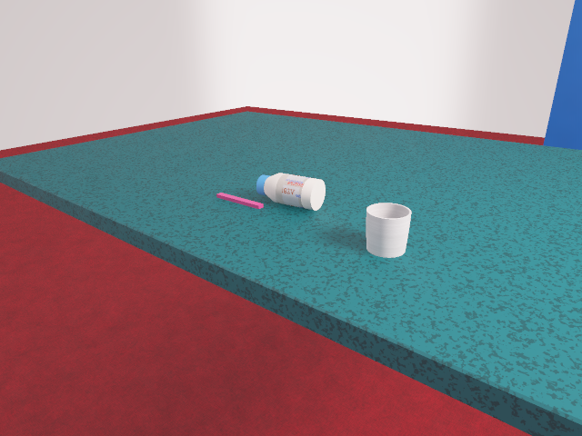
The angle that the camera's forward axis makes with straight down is 67 deg.
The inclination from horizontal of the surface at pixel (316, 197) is 90 deg.
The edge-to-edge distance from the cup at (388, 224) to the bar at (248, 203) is 177mm.
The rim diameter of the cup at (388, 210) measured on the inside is 44mm.
